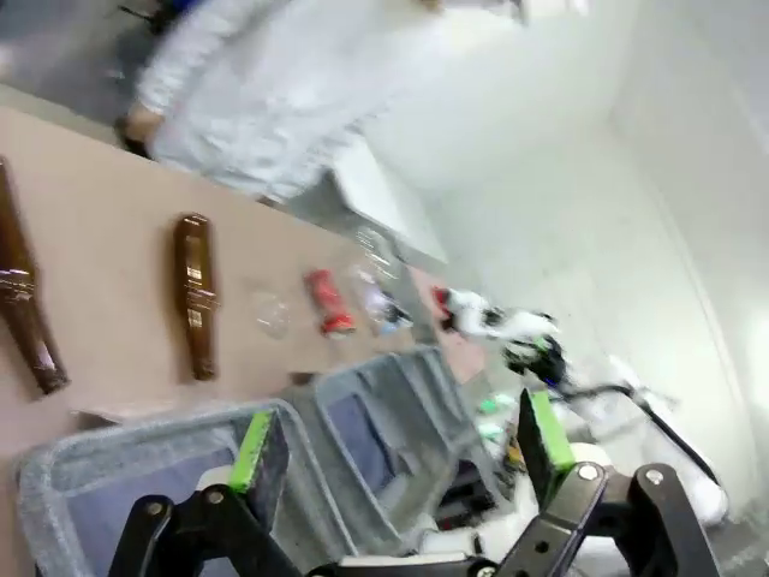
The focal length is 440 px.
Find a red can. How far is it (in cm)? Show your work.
Position in the image: (327, 302)
Edges: (318, 270), (341, 334)
Apparent size = sqrt((341 - 318)^2 + (334 - 270)^2) = 68 px
Actual size: about 12.1 cm
Distance = focal length * actual size / apparent size = 440 * 12.1 / 68 = 78.3 cm
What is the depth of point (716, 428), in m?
2.71
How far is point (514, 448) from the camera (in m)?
2.15
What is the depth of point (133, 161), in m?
0.47
